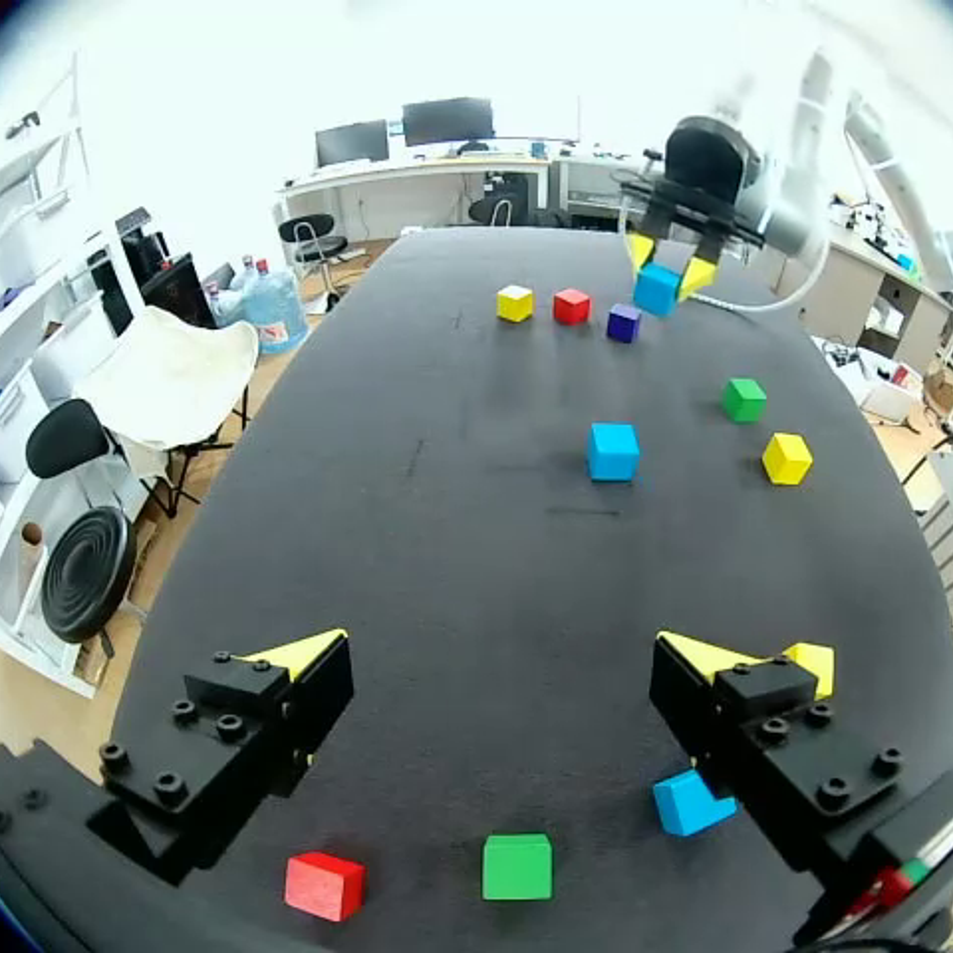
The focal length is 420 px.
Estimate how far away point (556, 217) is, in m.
1.992
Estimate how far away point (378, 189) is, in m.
2.584
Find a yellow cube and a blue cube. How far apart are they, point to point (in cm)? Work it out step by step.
Yellow cube: at (787, 457), depth ≈ 27.5 cm
Blue cube: at (610, 447), depth ≈ 28.3 cm
Gap in the image plane ≈ 15.1 cm
Depth gap = 28.3 − 27.5 = 0.8 cm
Distance = √(gap in the image plane² + depth gap²) = √(15.1² + 0.8²) = 15.1 cm
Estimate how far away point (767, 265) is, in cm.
176.6
